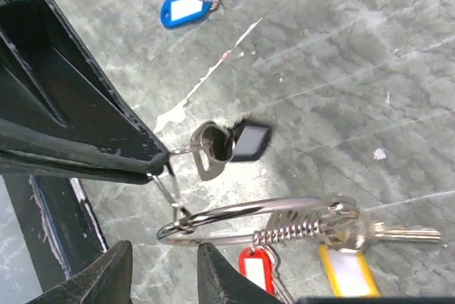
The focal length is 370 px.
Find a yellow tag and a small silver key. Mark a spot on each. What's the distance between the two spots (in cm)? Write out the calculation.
Yellow tag: pixel (344, 265), depth ≈ 21.2 cm
Small silver key: pixel (368, 231), depth ≈ 20.4 cm
Difference across the image ≈ 2.2 cm
Depth difference = 21.2 - 20.4 = 0.8 cm
Distance = √(difference across the image² + depth difference²) = √(2.2² + 0.8²) = 2.3 cm
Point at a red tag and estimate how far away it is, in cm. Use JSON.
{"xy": [254, 261], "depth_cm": 24.4}
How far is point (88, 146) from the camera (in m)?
0.126
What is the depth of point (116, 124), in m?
0.134
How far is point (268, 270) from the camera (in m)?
0.239
